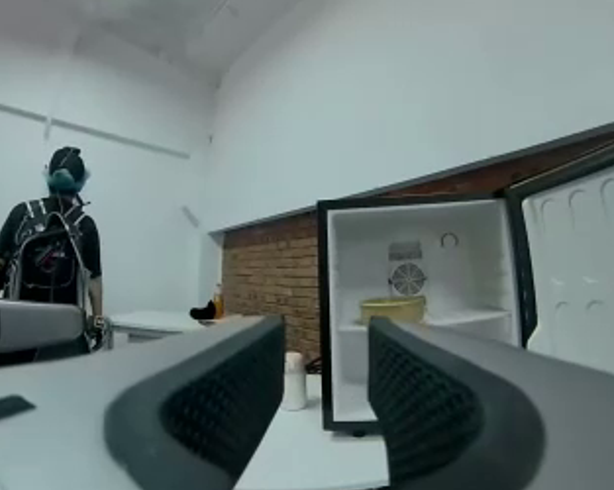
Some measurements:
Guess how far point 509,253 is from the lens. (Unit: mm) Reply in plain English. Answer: Point 509,253 appears at a camera distance of 536 millimetres.
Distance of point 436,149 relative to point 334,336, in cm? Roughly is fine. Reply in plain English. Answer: The Euclidean distance from point 334,336 to point 436,149 measures 84 centimetres.
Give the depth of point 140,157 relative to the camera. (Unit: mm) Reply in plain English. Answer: The camera sees point 140,157 at a depth of 2311 millimetres.
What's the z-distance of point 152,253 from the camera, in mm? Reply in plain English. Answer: From where the picture was taken, point 152,253 is about 2336 millimetres away.
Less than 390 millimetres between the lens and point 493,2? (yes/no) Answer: no
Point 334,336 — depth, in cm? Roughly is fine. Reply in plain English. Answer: The camera is separated from point 334,336 by 58 centimetres.
